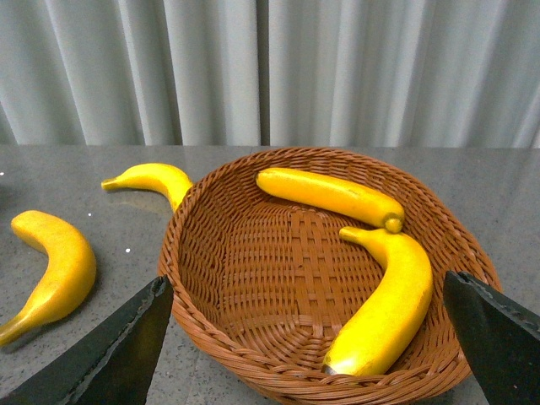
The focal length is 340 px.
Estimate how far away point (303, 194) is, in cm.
40.2
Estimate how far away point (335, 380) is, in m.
0.172
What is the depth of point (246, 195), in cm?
41.3
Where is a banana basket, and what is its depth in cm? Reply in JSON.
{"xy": [265, 276], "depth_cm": 31.5}
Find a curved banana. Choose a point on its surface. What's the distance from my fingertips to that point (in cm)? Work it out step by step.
Where the fingertips would meet: pixel (296, 282), depth ≈ 10.0 cm
Curved banana: pixel (346, 197), depth ≈ 37.6 cm
Ahead = object depth - fingertip depth = 37.6 - 10.0 = 27.6 cm
Right of the fingertips ≈ 7.7 cm
Down from the fingertips ≈ -3.2 cm
Straight-line distance = √(ahead² + right² + down²) = √(27.6² + 7.7² + (-3.2)²) = 28.8 cm
